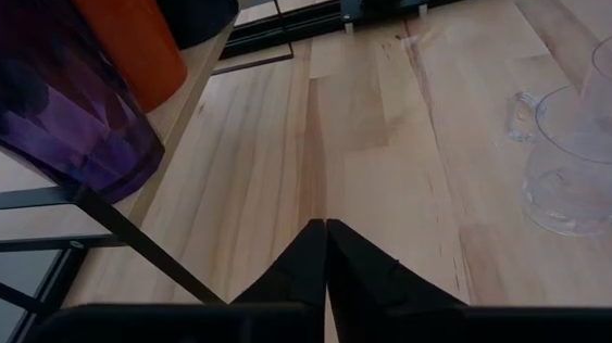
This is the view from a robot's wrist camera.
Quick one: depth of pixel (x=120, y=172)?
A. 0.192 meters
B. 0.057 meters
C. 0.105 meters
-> A. 0.192 meters
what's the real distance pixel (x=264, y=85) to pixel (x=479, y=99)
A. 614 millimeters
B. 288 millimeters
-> B. 288 millimeters
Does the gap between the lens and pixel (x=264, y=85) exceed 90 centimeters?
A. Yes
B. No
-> B. No
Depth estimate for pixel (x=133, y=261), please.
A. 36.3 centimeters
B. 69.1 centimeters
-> A. 36.3 centimeters
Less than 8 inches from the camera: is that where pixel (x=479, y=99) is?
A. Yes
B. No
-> B. No
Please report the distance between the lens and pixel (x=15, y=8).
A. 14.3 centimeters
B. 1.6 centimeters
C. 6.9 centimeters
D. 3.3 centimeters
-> A. 14.3 centimeters
